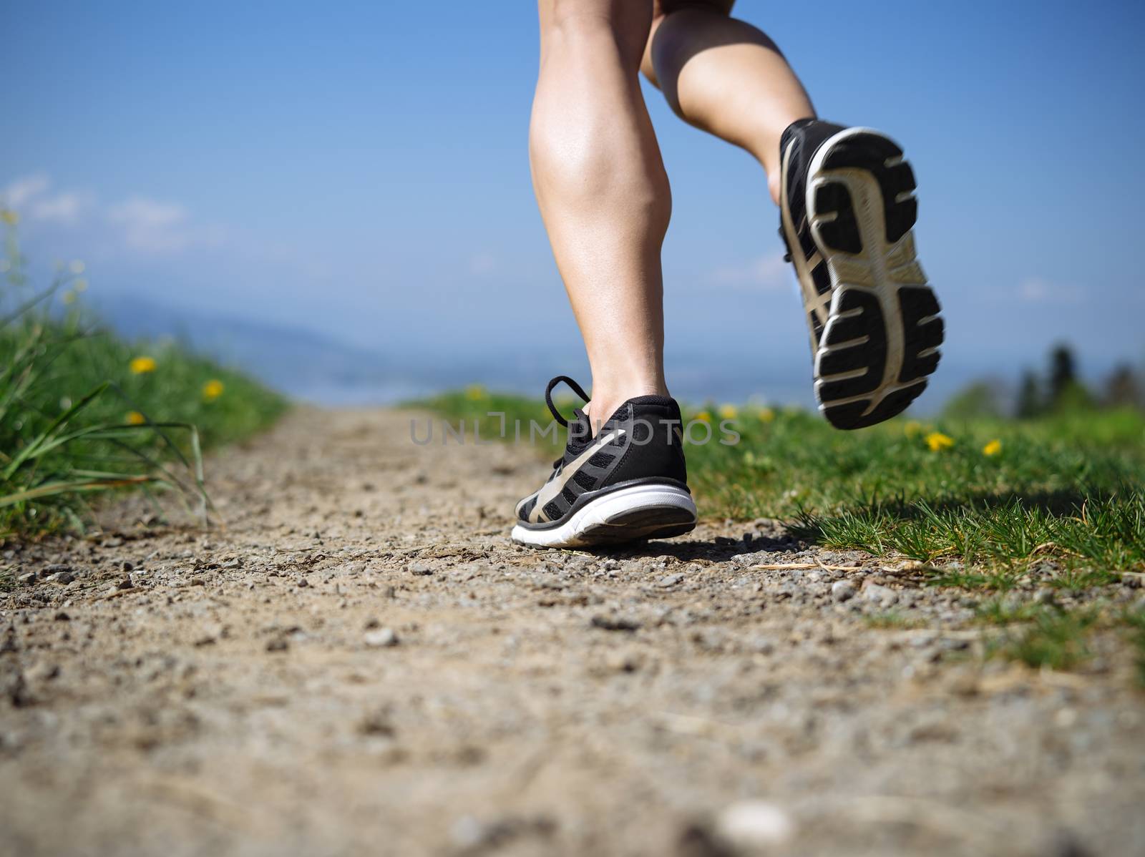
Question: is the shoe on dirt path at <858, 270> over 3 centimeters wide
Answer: yep

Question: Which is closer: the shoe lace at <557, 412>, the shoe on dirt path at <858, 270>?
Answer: shoe on dirt path

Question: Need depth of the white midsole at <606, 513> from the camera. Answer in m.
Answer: 0.845

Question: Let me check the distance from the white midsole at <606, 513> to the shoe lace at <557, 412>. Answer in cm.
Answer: 12.7

